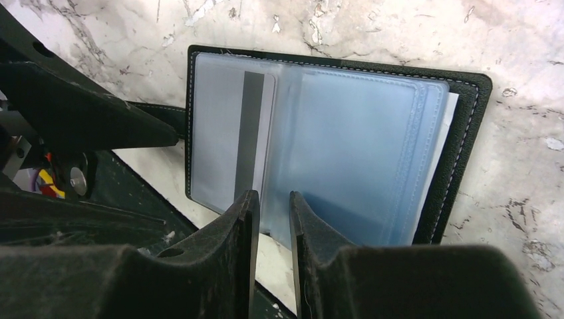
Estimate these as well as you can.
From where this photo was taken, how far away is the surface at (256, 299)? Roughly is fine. 20 centimeters
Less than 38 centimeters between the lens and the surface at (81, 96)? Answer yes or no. Yes
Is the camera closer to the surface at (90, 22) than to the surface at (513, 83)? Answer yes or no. No
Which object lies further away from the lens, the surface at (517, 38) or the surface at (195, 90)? The surface at (195, 90)
